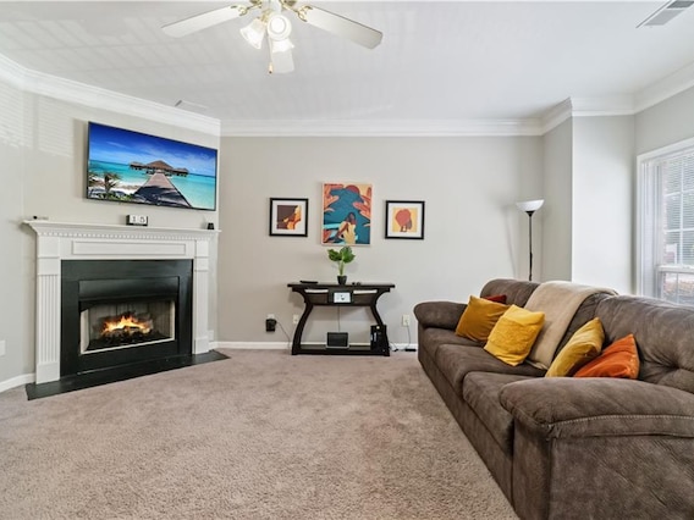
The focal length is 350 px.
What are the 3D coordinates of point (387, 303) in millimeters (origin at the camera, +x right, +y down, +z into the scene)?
(484, 512, 4081)

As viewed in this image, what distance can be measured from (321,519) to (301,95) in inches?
132

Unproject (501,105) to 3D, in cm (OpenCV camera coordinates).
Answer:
(159, -159, 355)

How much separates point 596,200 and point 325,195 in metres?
2.80

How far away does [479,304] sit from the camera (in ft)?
9.19

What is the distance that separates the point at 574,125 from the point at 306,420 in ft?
12.1

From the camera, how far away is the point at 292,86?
3207 mm

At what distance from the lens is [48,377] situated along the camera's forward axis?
3009 millimetres

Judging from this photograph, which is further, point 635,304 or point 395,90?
point 395,90

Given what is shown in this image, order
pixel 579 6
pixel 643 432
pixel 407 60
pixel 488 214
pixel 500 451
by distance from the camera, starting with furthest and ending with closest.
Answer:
pixel 488 214
pixel 407 60
pixel 579 6
pixel 500 451
pixel 643 432

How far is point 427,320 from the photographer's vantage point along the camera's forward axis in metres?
3.15

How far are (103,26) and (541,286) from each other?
3.60 meters

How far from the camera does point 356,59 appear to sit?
2.72m

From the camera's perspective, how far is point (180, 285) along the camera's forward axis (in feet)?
12.3

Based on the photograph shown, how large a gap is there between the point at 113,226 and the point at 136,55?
58.8 inches

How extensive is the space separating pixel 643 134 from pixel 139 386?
505 centimetres

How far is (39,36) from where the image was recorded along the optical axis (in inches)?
98.7

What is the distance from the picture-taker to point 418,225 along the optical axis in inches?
160

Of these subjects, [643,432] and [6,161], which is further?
[6,161]

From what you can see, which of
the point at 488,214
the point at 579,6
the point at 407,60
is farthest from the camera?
the point at 488,214

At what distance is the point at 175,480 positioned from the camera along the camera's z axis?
170 centimetres

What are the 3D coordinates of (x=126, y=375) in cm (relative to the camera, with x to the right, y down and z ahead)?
(-198, 104, 314)

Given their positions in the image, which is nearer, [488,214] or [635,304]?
[635,304]
